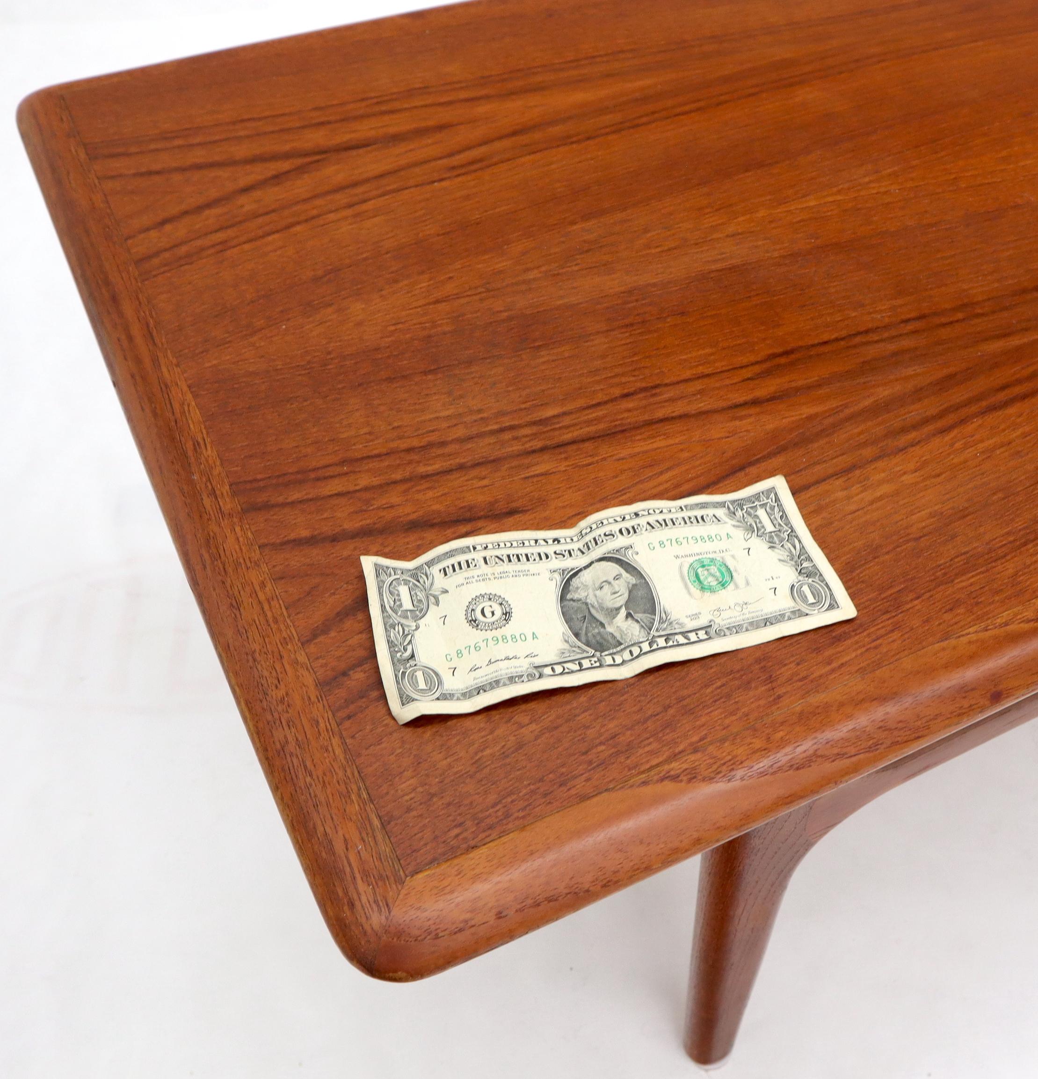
Operator: Is the tapered wooden leg @ (736, 927) set back farther from the camera than the one dollar bill @ (594, 597)? (yes/no)
Robot: Yes.
Operator: Between the one dollar bill @ (594, 597) and the tapered wooden leg @ (736, 927), how far is it? Tell me briefly.
Robot: Roughly 20.4 cm in a straight line.
Operator: If I'm looking through this camera, how far away is the spot at (548, 661)? Tell me briefly.
Robot: About 55.4 cm.
Operator: How far off is the spot at (1033, 36) from the spot at (898, 27)? Answer in a sentence.
Robot: I'd say 6.6 cm.
Operator: Find the real distance, not the image one, between the spot at (548, 661) and the spot at (273, 59). Answer in a sentence.
Robot: It's about 38.2 cm.
Operator: From this vantage point, how far off is the spot at (273, 59)? Tell me briefly.
Robot: 78.9 cm from the camera.
Operator: Give the depth of the spot at (1033, 36) relative to the camera. Answer in a sentence.
Robot: The depth is 81.4 cm.
Operator: Estimate depth: the spot at (898, 27). Tell me briefly.
Robot: Somewhere near 81.7 cm.
